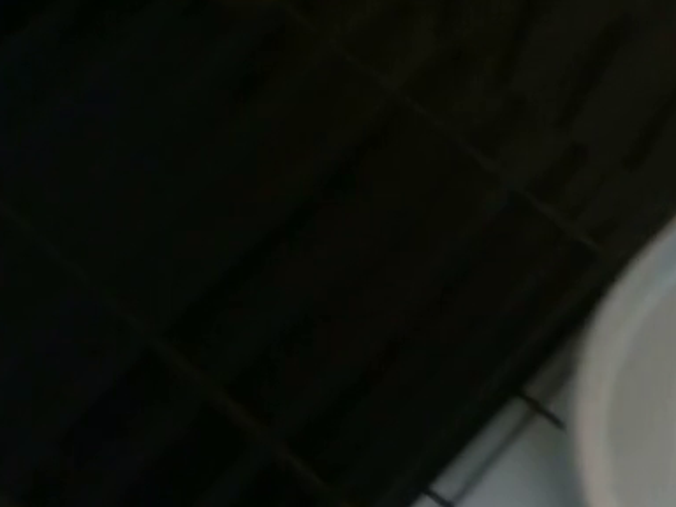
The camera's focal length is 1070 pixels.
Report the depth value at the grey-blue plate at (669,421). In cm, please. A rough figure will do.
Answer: That's 37 cm.
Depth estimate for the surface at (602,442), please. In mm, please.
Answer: About 360 mm.
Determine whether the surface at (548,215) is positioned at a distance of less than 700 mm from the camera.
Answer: Yes
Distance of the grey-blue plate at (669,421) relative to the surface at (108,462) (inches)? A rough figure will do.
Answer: Best guess: 8 in.
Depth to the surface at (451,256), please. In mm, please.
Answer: Somewhere near 394 mm.
